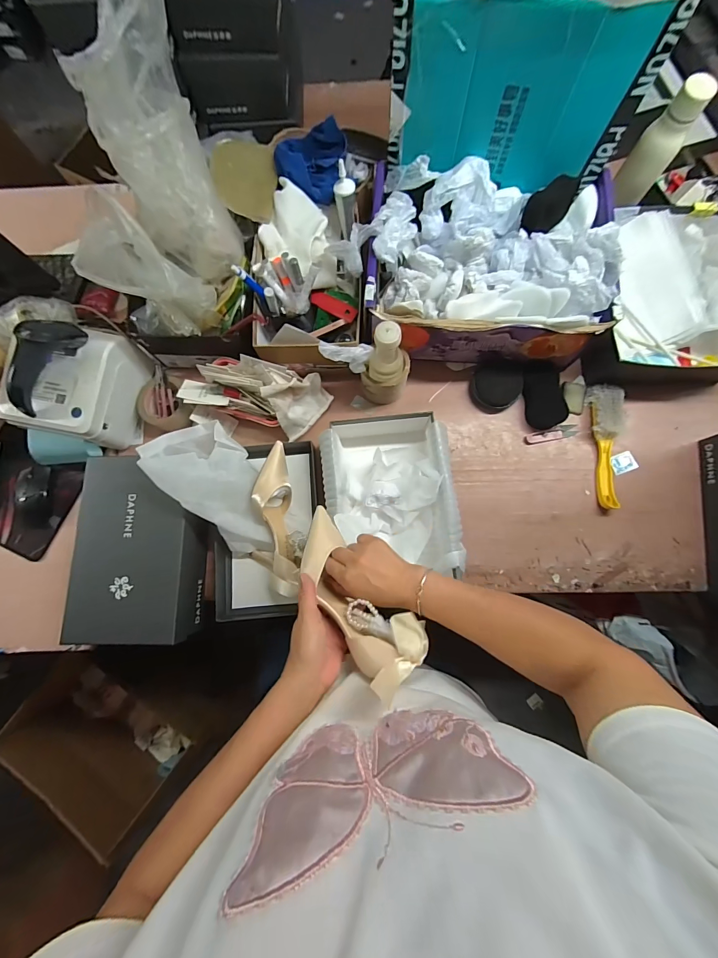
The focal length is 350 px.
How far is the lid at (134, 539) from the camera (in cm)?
60.5
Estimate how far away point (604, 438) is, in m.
0.632
